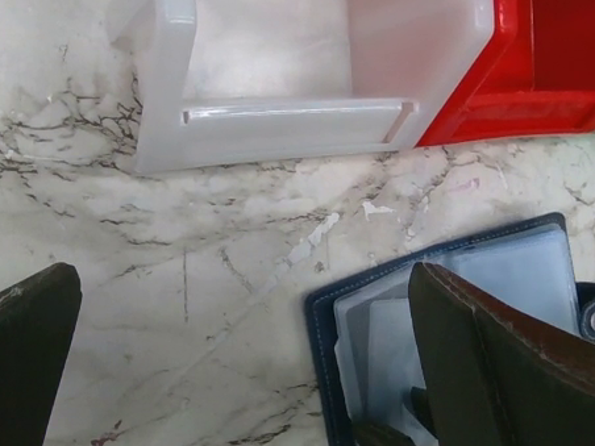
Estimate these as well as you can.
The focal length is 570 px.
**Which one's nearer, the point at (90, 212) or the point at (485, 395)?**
point at (485, 395)

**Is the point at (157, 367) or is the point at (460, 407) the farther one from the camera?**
point at (157, 367)

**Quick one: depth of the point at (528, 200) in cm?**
33.0

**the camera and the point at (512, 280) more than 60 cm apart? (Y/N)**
N

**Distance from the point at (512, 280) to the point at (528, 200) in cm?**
5.5

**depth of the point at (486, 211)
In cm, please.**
31.6

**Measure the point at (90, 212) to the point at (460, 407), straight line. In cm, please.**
15.8

